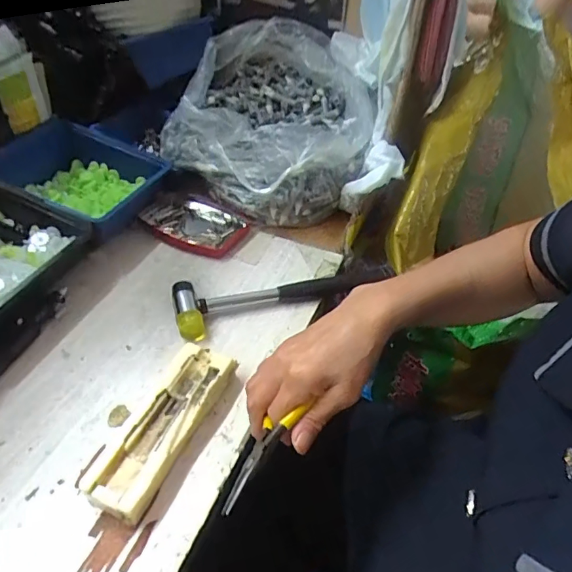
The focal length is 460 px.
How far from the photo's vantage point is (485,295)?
1.275ft

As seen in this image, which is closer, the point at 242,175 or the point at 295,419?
the point at 295,419

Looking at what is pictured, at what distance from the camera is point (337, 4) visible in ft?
2.043

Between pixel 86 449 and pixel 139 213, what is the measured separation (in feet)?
0.979

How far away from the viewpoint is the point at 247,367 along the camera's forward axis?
0.409m

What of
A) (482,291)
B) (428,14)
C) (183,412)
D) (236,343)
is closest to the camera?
(183,412)

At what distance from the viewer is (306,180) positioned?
52.9cm

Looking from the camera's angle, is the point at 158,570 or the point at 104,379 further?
the point at 104,379

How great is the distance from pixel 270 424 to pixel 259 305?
148 mm

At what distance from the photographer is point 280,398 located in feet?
1.064

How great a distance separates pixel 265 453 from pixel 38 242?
317 millimetres

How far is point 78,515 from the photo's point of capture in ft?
1.020

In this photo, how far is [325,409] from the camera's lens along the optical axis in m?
0.320

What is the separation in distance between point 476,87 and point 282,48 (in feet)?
0.838

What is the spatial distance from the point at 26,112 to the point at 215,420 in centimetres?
43.1

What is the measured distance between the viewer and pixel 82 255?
47.7 cm

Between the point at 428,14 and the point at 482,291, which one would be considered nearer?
the point at 482,291

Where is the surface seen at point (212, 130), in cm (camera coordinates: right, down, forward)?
(-8.5, -18.0, 53.7)

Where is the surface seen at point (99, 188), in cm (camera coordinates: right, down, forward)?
(-23.1, -12.1, 57.4)

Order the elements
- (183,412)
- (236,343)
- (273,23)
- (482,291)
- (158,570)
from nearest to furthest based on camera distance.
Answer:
(158,570) → (183,412) → (482,291) → (236,343) → (273,23)

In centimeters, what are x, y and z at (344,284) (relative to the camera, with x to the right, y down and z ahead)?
(6.2, -0.1, 48.7)

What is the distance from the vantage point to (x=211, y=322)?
44.1 centimetres

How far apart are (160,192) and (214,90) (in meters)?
0.165
